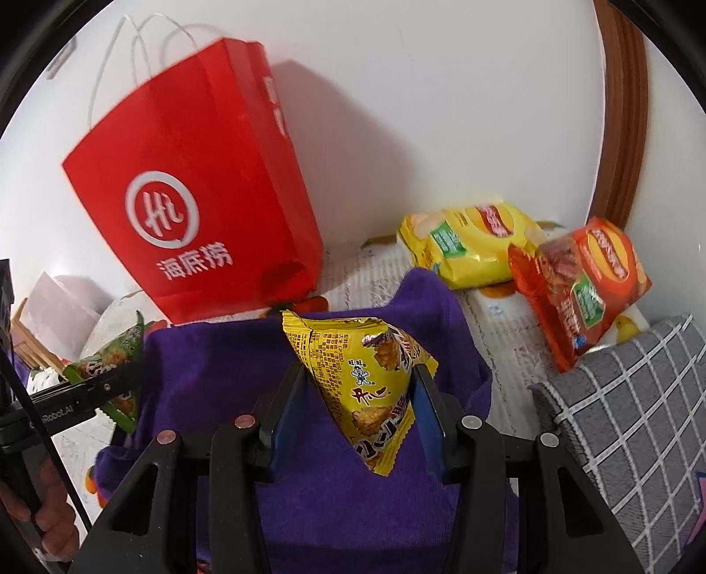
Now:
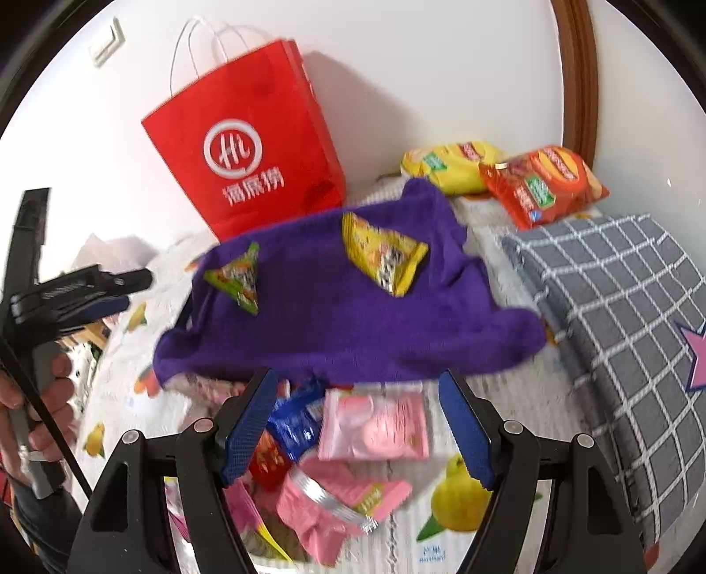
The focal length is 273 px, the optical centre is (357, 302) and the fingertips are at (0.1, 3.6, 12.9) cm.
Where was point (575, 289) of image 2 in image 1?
[614, 482]
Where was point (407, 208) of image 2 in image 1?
[405, 321]
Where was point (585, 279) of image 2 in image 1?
[627, 457]
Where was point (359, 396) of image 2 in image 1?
out of view
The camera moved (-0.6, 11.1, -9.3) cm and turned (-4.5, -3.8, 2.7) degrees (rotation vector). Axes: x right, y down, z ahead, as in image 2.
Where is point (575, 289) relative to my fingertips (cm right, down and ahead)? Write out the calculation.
Same point in image 1: (614, 482)
Lens distortion: too large to triangulate
Depth ≈ 17.4 cm
Right of the camera ≈ 18.2 cm
Down from the camera ≈ -1.1 cm
From the fingertips = (right, down, depth) - fingertips = (18.2, -1.1, 17.4) - (0.1, 3.6, 12.9) = (18.1, -4.7, 4.5) cm
Between the fingers? no
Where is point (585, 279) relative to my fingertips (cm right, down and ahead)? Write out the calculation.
Same point in image 1: (627, 457)
Lens distortion: too large to triangulate
Depth ≈ 17.9 cm
Right of the camera ≈ 20.3 cm
Down from the camera ≈ -2.0 cm
From the fingertips = (right, down, depth) - fingertips = (20.3, -2.0, 17.9) - (0.1, 3.6, 12.9) = (20.2, -5.6, 5.0) cm
Between the fingers? no
